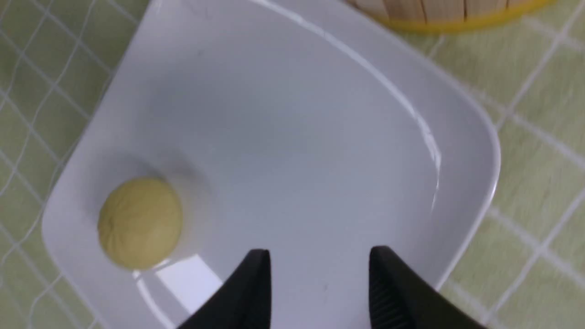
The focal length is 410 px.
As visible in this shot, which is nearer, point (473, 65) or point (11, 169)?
point (473, 65)

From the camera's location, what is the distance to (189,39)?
11.33 inches

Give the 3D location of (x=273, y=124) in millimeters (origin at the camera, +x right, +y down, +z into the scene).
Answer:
(-18, -30, 262)

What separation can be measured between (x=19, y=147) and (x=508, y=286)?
399 mm

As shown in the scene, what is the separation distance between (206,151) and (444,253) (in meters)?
0.165

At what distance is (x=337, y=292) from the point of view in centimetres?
24.2

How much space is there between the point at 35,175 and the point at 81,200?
84 millimetres

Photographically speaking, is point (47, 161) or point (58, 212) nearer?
point (58, 212)

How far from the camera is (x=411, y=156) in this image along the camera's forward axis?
22.6cm

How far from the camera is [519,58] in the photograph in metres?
0.218

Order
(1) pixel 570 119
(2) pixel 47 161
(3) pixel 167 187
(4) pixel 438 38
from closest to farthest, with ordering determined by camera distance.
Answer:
(1) pixel 570 119
(4) pixel 438 38
(3) pixel 167 187
(2) pixel 47 161

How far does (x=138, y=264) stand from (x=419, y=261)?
6.69 inches

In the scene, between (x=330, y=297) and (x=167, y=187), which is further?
(x=167, y=187)

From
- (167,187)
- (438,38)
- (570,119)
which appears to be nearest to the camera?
(570,119)

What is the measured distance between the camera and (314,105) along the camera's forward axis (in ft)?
0.824

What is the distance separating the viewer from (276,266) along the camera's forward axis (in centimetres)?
25.8

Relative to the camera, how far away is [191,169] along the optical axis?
0.287 meters

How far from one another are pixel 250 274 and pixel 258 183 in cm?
16.9

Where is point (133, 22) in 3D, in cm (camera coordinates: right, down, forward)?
(-13.0, -11.7, 32.3)

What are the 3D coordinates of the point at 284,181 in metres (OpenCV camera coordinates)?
(-0.011, 0.006, 0.258)

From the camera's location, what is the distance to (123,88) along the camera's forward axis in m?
0.296

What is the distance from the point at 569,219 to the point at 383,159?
0.314 ft

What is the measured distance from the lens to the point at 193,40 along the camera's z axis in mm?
288
